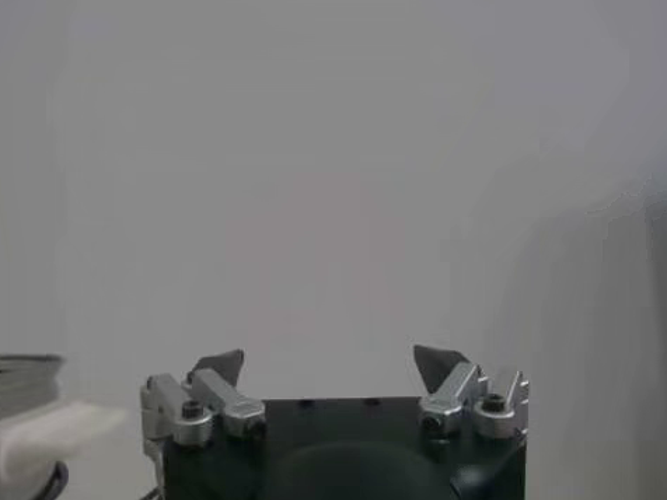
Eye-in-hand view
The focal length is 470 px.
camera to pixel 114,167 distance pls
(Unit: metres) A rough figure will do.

0.58 m.

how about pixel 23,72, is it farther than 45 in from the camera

No.

